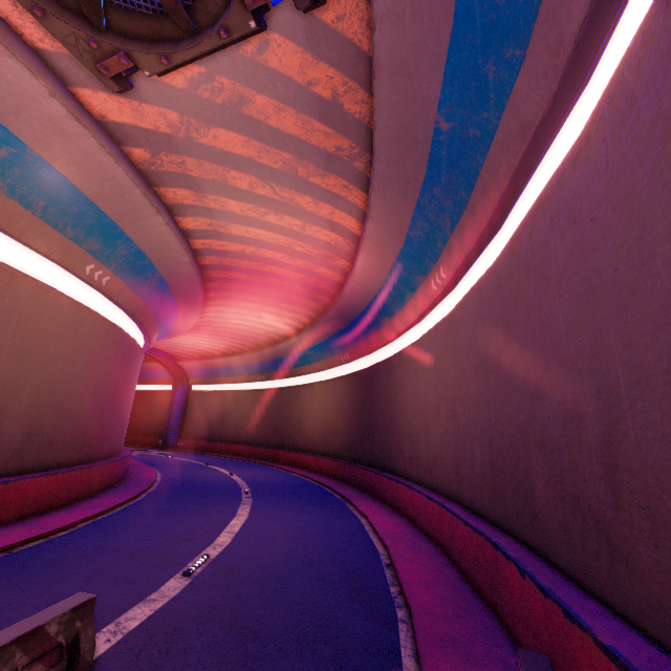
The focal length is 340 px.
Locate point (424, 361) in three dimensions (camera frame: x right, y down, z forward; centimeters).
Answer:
(389, 113, 1473)

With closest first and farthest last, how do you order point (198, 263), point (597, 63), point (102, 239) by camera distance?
point (597, 63), point (102, 239), point (198, 263)

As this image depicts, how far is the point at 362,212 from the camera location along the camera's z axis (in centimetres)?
1309

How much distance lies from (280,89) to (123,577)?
1244cm

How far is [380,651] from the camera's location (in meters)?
5.38

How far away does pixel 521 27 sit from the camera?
17.1ft

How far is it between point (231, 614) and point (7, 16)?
519 inches

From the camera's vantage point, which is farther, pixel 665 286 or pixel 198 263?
pixel 198 263

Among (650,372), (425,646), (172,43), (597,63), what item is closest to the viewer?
(650,372)

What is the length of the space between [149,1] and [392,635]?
42.7 ft

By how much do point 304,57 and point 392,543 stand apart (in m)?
13.5

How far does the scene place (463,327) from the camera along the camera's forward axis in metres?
10.7

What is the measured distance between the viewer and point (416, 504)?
1259 centimetres

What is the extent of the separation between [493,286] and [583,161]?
3982 millimetres

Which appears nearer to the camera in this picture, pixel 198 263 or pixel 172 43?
pixel 172 43

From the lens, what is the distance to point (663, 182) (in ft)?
11.1

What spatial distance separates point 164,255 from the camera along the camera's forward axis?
15.3m

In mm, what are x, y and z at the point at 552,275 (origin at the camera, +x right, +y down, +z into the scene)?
(3708, -1033, 5746)

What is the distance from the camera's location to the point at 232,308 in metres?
25.8

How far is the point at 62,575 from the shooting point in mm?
7371

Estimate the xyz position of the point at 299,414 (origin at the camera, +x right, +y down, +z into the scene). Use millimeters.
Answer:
(-3514, 7690, 32594)

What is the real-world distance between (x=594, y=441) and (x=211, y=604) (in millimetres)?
7295
